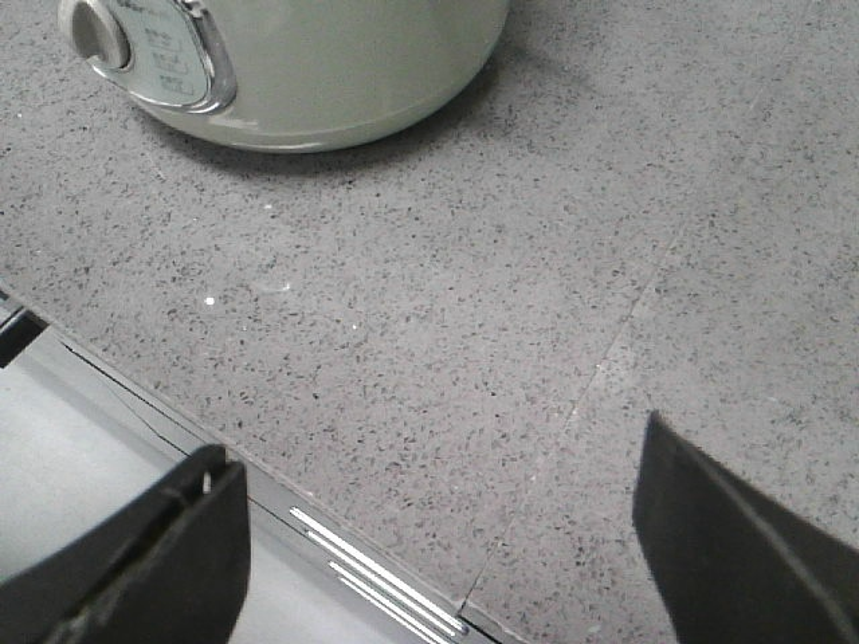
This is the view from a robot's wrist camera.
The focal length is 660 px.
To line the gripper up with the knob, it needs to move 154 millimetres left.
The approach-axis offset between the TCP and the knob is 224 millimetres.
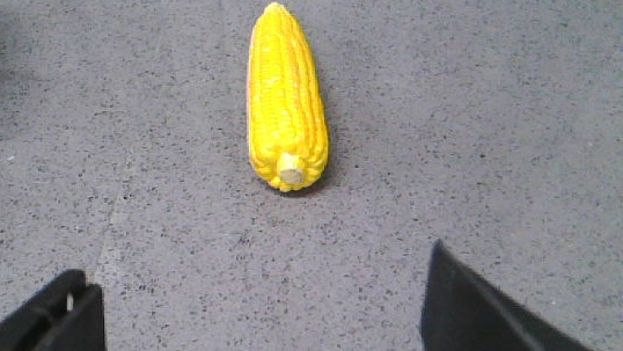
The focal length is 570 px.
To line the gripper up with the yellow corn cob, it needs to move 19 millimetres right.
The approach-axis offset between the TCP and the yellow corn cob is 224 millimetres.
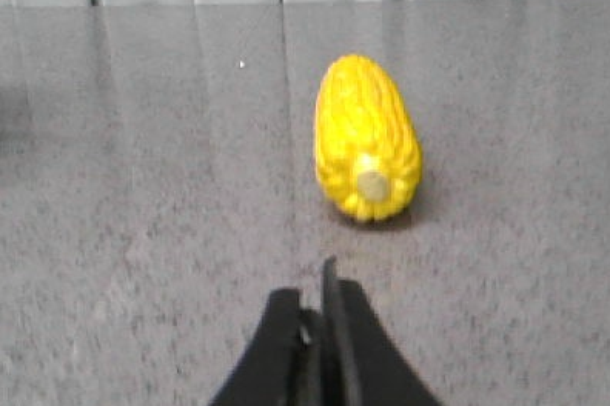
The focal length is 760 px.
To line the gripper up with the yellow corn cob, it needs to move 24 millimetres right.
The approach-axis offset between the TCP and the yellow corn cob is 220 millimetres.
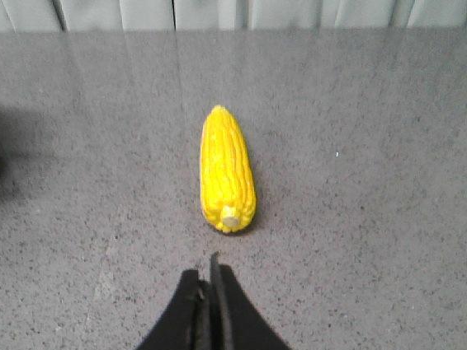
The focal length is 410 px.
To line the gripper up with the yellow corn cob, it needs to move 20 millimetres right.
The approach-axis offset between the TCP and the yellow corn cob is 238 millimetres.
